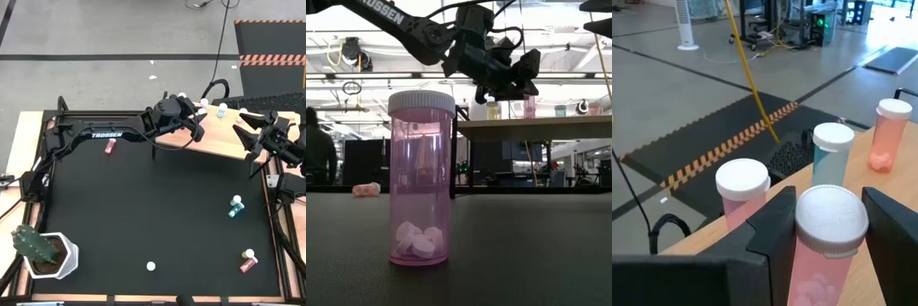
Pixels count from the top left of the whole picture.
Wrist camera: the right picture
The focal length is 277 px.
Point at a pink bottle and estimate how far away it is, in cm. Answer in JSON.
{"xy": [741, 191], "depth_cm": 13.2}
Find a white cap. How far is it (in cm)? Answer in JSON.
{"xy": [830, 218], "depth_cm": 9.1}
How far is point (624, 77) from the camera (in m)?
2.88
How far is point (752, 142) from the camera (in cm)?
202.6
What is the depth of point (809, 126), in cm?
227.0
